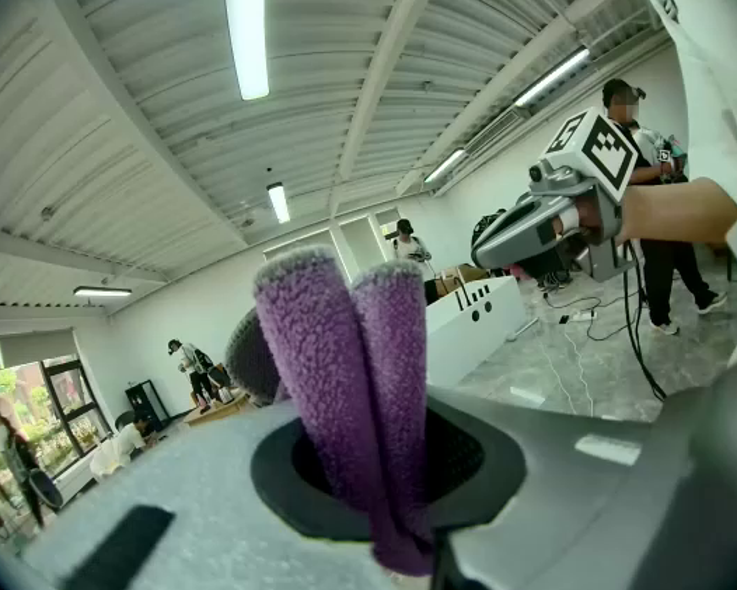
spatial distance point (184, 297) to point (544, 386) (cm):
562
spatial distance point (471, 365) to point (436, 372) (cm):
41
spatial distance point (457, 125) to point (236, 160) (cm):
313
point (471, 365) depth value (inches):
72
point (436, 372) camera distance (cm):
171
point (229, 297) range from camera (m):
3.94
